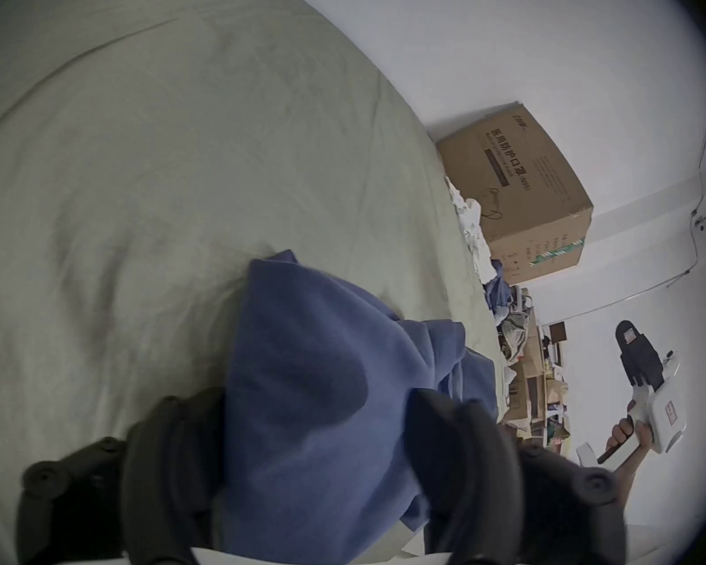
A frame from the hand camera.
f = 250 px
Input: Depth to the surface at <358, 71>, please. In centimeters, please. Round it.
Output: 46 cm
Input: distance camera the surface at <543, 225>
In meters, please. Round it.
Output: 0.70 m
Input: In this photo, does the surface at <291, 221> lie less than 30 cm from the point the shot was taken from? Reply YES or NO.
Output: YES
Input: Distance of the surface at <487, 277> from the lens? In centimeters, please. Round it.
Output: 79 cm
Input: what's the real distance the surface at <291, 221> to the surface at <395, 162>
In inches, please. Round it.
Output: 12 in
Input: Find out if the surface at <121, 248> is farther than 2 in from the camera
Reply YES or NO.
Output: YES
